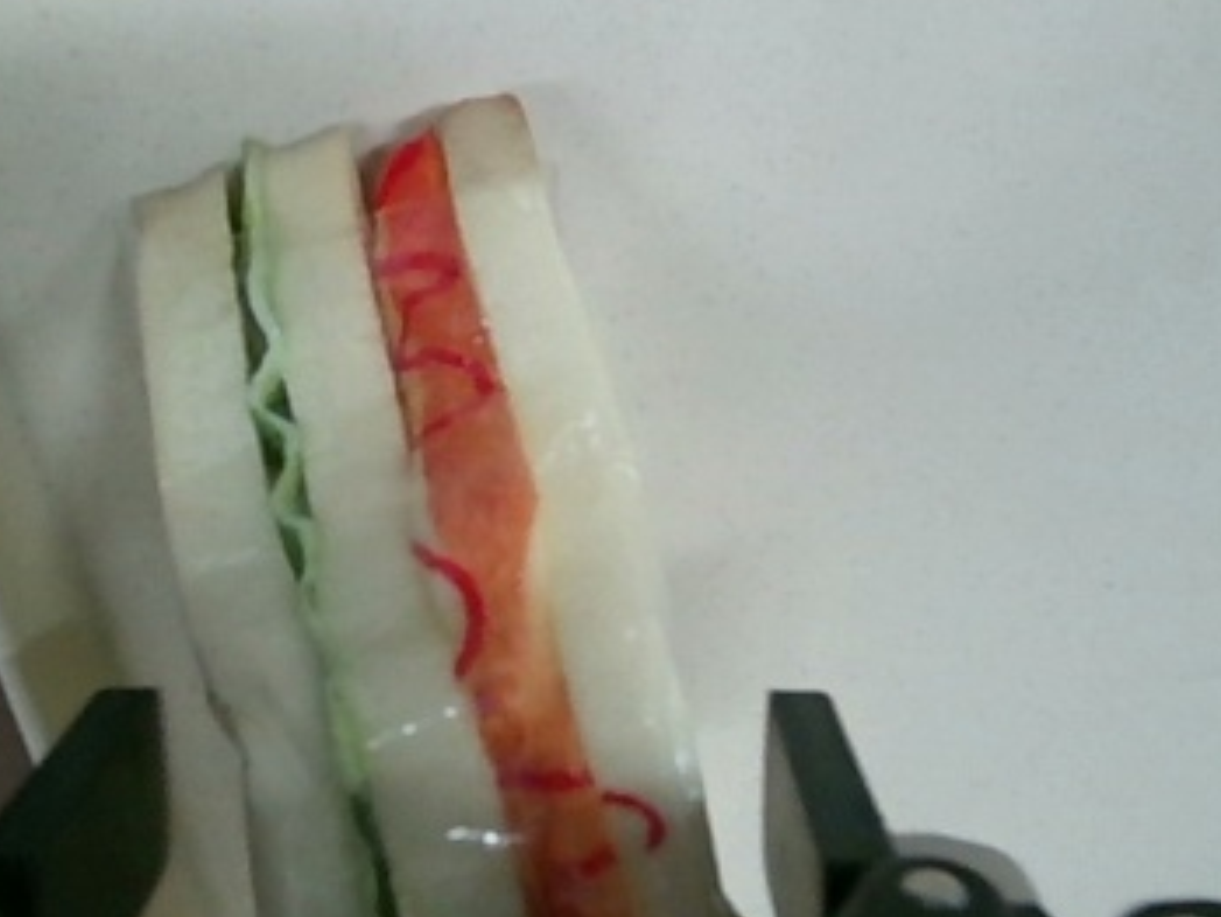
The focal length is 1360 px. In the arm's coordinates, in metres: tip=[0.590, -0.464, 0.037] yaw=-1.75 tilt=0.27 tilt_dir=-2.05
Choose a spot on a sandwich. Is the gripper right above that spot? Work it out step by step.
Sandwich: pixel (428, 638)
Spot straight below the gripper: (472, 736)
Offset right in the image ≈ -0.008 m
Offset up in the image ≈ 0.027 m
Image right, in the arm's axes = (cos(yaw), sin(yaw)) = (cos(-1.75), sin(-1.75)) = (-0.178, -0.984)
Image up, in the arm's axes = (-sin(yaw), cos(yaw)) = (0.984, -0.178)
Move = offset right · image right + offset up · image up = -0.008 · (-0.178, -0.984) + 0.027 · (0.984, -0.178) = (0.028, 0.003) m
New position = tip + move = (0.590, -0.464) + (0.028, 0.003) = (0.618, -0.461) m
Distance to move = √(0.028² + 0.003²) = 0.028 m
Lined up (within 0.02 m)? 0.028 ≥ 0.02, so no
